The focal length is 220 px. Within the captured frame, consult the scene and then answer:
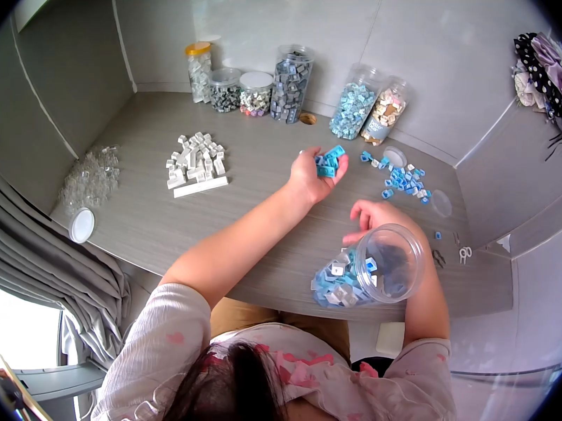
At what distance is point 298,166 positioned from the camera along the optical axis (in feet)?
1.14

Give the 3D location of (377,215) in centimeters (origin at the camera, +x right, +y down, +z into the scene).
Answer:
(16.7, 0.8, 34.6)

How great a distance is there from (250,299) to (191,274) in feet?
0.41

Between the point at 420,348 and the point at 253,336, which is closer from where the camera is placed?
the point at 420,348

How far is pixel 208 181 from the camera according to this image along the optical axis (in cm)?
41.8

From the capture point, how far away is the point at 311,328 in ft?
1.50

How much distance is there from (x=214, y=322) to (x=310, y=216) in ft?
1.08

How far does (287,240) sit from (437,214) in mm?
412

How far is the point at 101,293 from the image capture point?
66.4 cm

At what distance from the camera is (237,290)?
35.5cm

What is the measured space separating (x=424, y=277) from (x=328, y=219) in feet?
0.72

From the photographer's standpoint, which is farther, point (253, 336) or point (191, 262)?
point (253, 336)

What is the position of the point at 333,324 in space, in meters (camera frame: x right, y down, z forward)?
(0.136, 0.294, 0.493)

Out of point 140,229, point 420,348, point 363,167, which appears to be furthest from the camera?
point 363,167

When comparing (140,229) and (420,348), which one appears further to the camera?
(140,229)

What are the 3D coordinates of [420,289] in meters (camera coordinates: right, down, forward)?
(0.233, 0.132, 0.289)

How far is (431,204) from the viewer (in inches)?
18.78

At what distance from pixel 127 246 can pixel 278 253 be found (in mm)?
294

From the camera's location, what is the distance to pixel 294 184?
1.092 feet

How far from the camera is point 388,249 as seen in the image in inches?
11.15

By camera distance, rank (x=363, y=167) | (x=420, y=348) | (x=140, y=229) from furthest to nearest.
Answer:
(x=363, y=167)
(x=140, y=229)
(x=420, y=348)

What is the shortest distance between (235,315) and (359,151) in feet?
1.66

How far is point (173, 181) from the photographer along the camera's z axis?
0.41 m
